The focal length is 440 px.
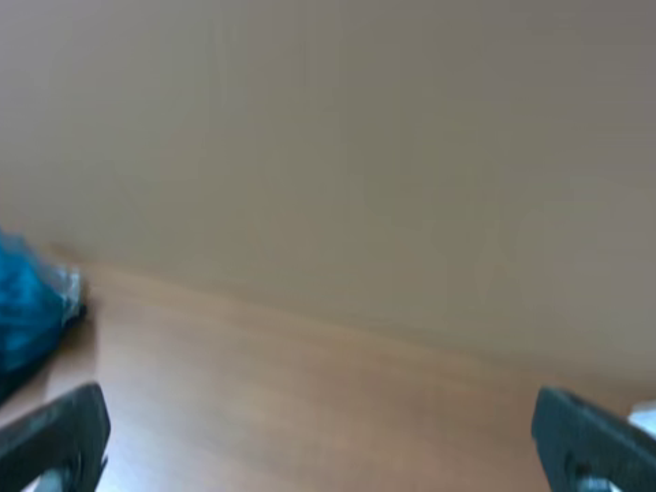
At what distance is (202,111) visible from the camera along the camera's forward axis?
1.662 feet

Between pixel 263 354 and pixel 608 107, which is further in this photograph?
pixel 263 354

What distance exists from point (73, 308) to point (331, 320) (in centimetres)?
37.7

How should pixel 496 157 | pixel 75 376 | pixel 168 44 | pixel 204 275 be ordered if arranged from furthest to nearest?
pixel 204 275 > pixel 75 376 > pixel 168 44 > pixel 496 157

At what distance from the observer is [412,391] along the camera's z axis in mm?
553

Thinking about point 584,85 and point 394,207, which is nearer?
point 584,85

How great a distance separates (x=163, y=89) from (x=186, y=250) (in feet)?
0.798

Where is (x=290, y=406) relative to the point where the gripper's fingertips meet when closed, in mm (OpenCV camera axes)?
(-46, 161, 444)

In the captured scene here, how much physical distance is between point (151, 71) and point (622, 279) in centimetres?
55.1

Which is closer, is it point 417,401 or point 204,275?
point 417,401

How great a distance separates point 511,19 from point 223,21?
269 mm

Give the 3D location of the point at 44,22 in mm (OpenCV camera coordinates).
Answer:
(-334, -263, 519)

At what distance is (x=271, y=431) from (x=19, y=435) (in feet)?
1.578

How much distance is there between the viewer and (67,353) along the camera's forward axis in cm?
61.6

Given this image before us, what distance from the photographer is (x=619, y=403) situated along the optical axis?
52.3cm

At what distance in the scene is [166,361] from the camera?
60.0cm

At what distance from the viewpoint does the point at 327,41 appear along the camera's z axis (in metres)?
0.412

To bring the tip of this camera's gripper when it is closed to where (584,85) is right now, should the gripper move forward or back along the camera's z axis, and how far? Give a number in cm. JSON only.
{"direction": "forward", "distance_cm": 26.0}

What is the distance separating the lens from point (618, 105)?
0.355 metres

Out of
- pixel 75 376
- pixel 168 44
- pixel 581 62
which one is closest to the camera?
pixel 581 62

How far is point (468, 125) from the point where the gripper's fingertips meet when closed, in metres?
0.368

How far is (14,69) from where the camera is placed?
0.580 meters

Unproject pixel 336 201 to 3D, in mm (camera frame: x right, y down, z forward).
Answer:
(10, -51, 512)

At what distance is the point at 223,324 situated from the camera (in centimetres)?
65.6

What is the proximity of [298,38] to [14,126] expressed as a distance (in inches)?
19.16

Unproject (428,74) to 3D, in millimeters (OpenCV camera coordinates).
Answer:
(90, -154, 395)

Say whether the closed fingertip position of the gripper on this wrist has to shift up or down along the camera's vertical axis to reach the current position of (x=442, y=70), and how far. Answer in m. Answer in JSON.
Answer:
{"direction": "up", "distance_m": 0.189}
